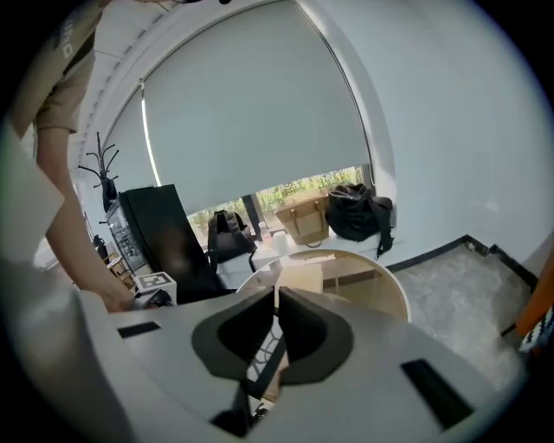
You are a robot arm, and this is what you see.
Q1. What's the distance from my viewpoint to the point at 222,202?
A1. 91.6 centimetres, roughly.

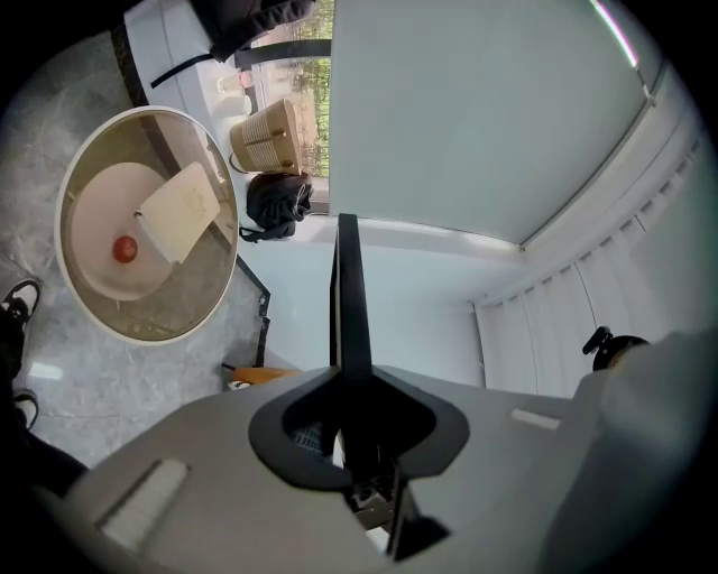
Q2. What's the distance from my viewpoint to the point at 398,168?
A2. 74.0 centimetres, roughly.

